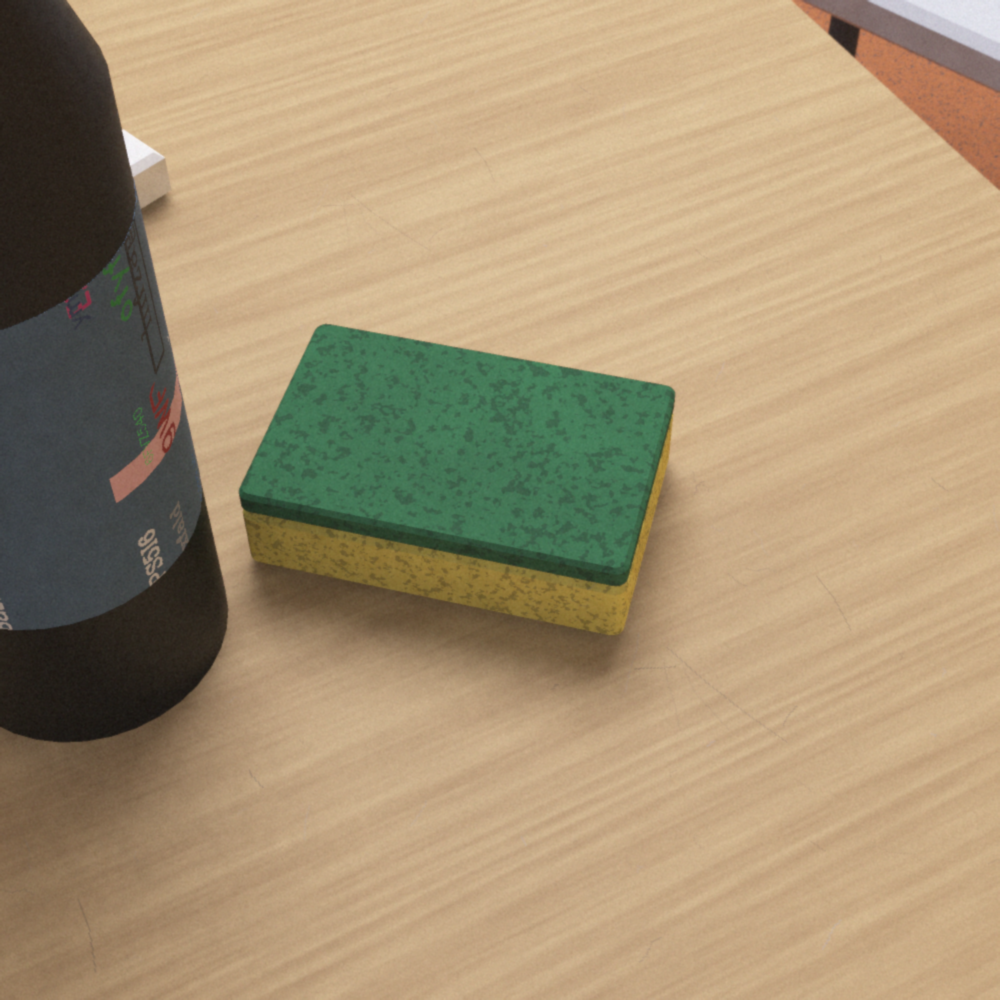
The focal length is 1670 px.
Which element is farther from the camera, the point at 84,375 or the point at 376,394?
the point at 376,394

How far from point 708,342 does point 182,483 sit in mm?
155

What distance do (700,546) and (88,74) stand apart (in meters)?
0.180

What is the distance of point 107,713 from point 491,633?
8.2cm

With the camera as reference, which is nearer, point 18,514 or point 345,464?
point 18,514

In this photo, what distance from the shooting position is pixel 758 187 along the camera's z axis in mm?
456

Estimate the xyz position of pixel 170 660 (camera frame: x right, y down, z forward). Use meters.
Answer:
(-0.067, 0.033, 0.339)

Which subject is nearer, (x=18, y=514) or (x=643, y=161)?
(x=18, y=514)

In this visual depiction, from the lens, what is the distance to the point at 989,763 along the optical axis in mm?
339

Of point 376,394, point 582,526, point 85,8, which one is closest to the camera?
point 582,526

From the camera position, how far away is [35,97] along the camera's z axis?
242 mm

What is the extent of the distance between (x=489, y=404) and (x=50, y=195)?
0.462 ft

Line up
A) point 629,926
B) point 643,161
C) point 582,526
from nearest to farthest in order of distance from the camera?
point 629,926
point 582,526
point 643,161

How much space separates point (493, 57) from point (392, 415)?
171 millimetres

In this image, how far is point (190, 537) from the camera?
0.327 meters

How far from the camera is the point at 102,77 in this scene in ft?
0.845

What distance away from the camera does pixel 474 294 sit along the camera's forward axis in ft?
1.408

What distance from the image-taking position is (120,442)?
11.43 inches

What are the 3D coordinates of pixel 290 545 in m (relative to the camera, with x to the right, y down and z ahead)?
(-0.046, 0.010, 0.363)

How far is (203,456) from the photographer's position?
15.52 inches

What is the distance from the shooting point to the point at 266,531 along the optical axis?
14.23 inches

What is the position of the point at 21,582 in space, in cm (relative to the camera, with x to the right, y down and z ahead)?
(-8.7, 1.5, 30.2)

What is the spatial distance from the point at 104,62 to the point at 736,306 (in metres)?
0.206
